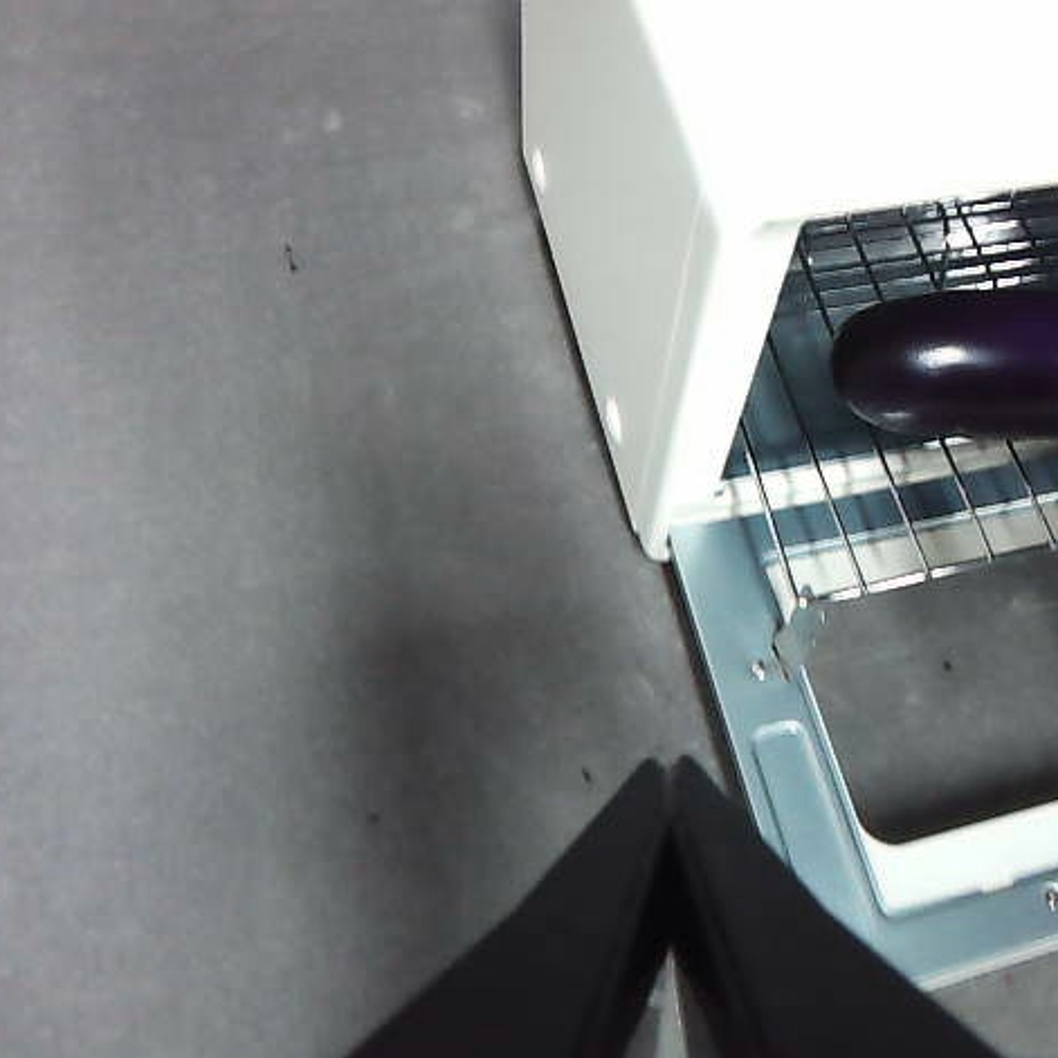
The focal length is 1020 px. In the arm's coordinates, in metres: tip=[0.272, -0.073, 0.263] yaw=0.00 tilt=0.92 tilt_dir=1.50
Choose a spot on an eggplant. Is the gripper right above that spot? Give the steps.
Eggplant: pixel (980, 365)
Spot straight below the gripper: (609, 1033)
Error right in the picture: about 0.099 m
Error up in the picture: about 0.164 m
Picture right, in the arm's axes = (cos(yaw), sin(yaw)) = (cos(0.00), sin(0.00)) = (1.000, 0.000)
Picture up, in the arm's axes = (-sin(yaw), cos(yaw)) = (0.000, 1.000)
Move = error right * picture right + error up * picture up = 0.099 * (1.000, 0.000) + 0.164 * (0.000, 1.000) = (0.099, 0.164) m
Target = tip + move = (0.272, -0.073) + (0.099, 0.164) = (0.371, 0.091) m
Distance to move = sqrt(0.099^2 + 0.164^2) = 0.192 m
Lined up (within 0.02 m)? 0.192 >= 0.02, so no
